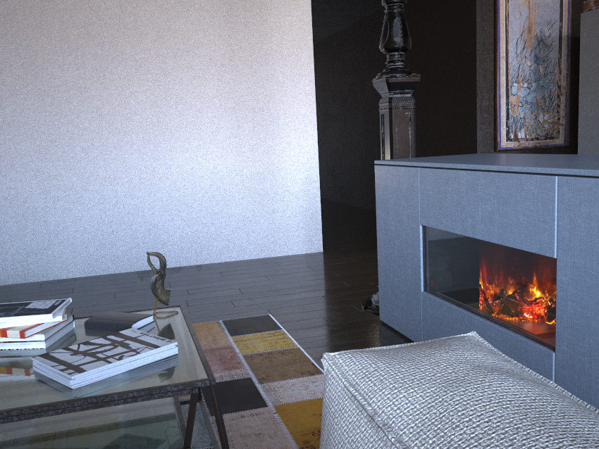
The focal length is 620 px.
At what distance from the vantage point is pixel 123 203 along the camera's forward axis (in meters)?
4.88

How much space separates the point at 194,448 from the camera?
6.46ft

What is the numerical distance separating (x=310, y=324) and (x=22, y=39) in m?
3.05

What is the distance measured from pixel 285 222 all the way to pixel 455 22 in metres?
2.50

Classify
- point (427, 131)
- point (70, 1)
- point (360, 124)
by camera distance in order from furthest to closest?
point (360, 124) → point (427, 131) → point (70, 1)

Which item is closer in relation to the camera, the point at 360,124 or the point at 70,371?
the point at 70,371

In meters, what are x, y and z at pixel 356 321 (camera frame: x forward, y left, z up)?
(3.28, -0.30, -0.51)

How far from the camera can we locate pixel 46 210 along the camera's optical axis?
4728 millimetres

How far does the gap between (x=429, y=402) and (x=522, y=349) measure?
1.47m

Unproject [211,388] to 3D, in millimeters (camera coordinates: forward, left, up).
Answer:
(1484, 212, -393)

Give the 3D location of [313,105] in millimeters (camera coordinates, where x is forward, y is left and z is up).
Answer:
(5211, -120, 988)

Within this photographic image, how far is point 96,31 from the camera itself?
184 inches

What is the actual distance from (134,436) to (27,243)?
3473 millimetres

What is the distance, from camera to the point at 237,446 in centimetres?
197

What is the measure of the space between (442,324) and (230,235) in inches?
111

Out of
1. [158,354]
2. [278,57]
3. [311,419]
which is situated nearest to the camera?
[158,354]

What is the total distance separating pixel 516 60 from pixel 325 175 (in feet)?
15.1

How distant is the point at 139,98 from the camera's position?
4.82 m

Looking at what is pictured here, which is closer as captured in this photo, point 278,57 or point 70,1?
point 70,1

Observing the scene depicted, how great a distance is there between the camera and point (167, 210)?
4975mm

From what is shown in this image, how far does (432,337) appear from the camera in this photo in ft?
8.82

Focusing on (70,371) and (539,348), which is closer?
(70,371)

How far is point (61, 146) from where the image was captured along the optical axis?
15.4 feet
